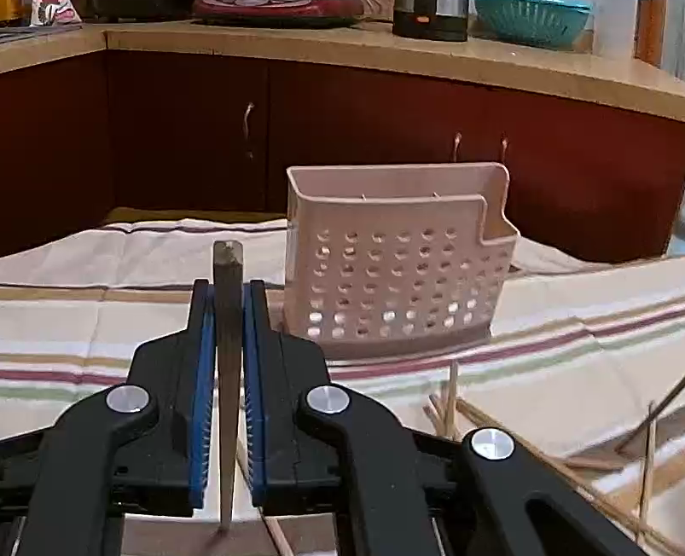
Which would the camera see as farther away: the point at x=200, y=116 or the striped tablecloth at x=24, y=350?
point at x=200, y=116
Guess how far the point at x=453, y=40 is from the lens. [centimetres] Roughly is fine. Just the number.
88
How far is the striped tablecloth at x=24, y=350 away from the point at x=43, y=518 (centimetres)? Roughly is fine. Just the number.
39
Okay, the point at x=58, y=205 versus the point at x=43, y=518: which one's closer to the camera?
point at x=43, y=518
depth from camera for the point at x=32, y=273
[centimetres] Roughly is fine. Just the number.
49
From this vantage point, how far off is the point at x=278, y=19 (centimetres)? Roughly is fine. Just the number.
88
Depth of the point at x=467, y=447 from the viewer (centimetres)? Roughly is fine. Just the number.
7
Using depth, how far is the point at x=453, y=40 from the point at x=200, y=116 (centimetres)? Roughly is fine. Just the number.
49
